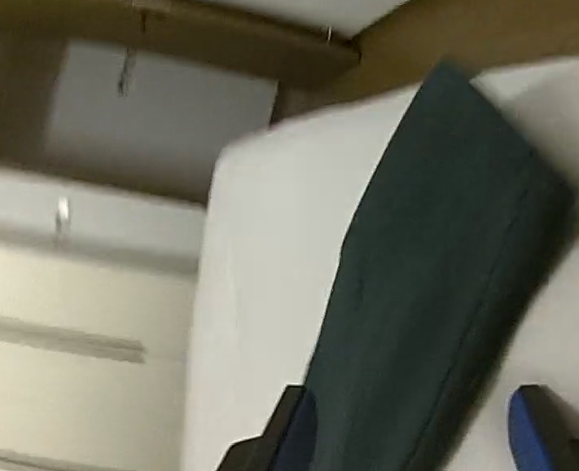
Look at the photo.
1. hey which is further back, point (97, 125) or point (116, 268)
point (97, 125)
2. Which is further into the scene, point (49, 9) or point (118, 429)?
point (118, 429)
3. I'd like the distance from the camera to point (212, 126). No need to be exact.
~3.4 m
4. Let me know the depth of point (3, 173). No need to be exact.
~2.6 m
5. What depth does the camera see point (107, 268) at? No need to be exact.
~2.3 m
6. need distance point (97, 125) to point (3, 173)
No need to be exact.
~0.8 m
